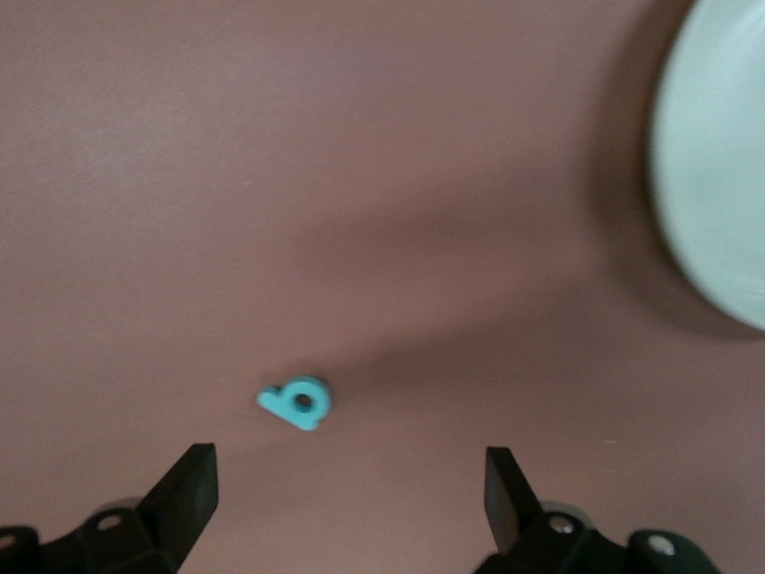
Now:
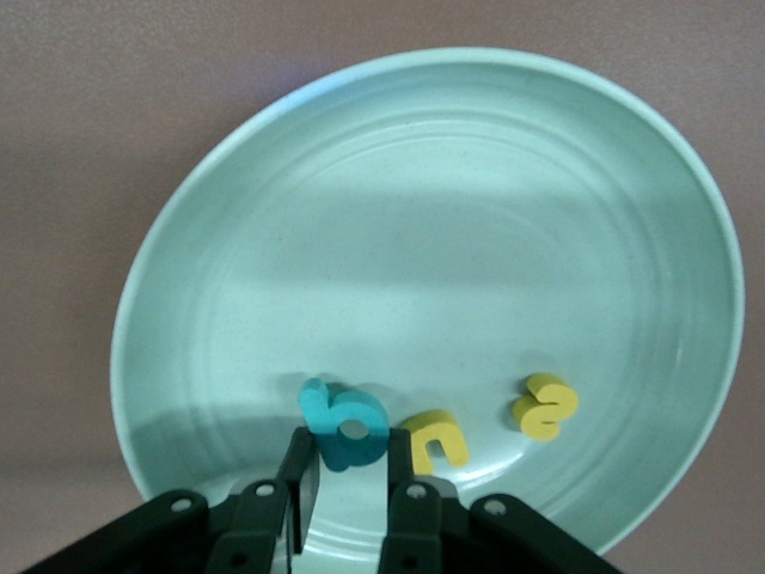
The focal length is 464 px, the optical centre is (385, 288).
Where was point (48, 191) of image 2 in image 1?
[555, 102]
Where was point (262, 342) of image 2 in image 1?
[701, 153]
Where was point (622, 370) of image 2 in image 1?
out of view
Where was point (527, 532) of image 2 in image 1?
on the gripper
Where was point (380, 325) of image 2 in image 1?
out of view
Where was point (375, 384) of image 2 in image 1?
out of view
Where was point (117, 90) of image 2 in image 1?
[584, 20]
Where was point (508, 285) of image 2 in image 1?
out of view
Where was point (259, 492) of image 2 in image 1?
on the gripper
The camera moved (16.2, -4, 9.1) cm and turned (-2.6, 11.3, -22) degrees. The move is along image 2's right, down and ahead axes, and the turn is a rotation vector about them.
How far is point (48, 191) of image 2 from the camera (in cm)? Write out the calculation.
Same point in image 1: (555, 102)
Lens distortion: small
Without the rotation = (555, 102) rotated by (2.6, -11.3, 22) degrees = (518, 148)
Parallax in x = 518 − 48 = 470 px
Pixels from centre = 518 − 385 = 133 px
Depth = (focal length × move right − pixels from centre × move ahead) / parallax = (464 × 16.2 − 133 × 9.1) / 470 = (7516.8 − 1210.3) / 470 = 6306.5 / 470 = 13.4 cm
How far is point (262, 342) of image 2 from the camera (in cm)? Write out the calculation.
Same point in image 1: (701, 153)
Lens distortion: small
Without the rotation = (701, 153) rotated by (2.6, -11.3, 22) degrees = (612, 246)
Parallax in x = 612 − 262 = 350 px
Pixels from centre = 612 − 385 = 227 px
Depth = (focal length × move right − pixels from centre × move ahead) / parallax = (464 × 16.2 − 227 × 9.1) / 350 = (7516.8 − 2065.7) / 350 = 5451.1 / 350 = 15.6 cm
